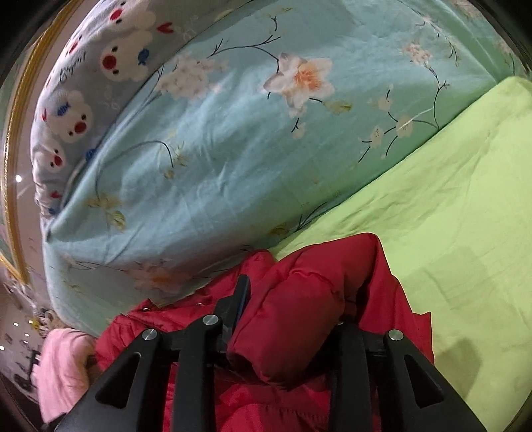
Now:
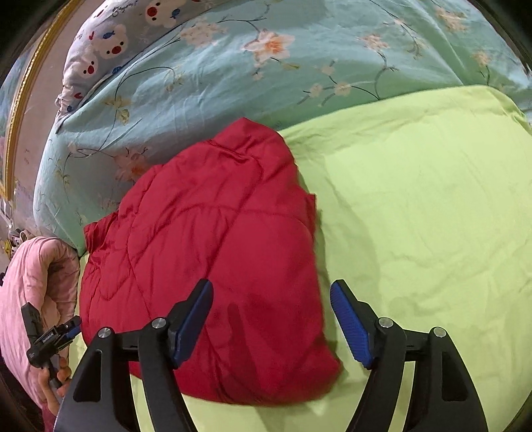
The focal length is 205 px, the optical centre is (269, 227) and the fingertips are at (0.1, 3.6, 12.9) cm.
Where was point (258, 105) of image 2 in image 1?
[309, 176]
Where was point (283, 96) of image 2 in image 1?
[340, 155]
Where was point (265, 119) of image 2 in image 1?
[321, 193]
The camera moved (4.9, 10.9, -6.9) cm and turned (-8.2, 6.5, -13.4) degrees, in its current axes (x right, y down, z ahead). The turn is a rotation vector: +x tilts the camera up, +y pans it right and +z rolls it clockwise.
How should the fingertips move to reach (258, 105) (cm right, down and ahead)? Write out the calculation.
Same point in image 1: (309, 176)
Lens distortion: too large to triangulate
Depth by eye ~ 26.6 cm
Right of the camera ~ -1.6 cm
Down from the camera ~ -18.1 cm
From the fingertips = (right, down, depth) - fingertips = (-1.6, -18.1, 26.6) - (0.1, 3.6, 12.9) = (-1.7, -21.7, 13.7) cm
Between the fingers? no
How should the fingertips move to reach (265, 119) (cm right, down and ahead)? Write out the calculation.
Same point in image 1: (321, 193)
Lens distortion: too large to triangulate
Depth by eye ~ 28.4 cm
Right of the camera ~ -0.6 cm
Down from the camera ~ -16.5 cm
From the fingertips = (right, down, depth) - fingertips = (-0.6, -16.5, 28.4) - (0.1, 3.6, 12.9) = (-0.7, -20.1, 15.5) cm
Between the fingers? no
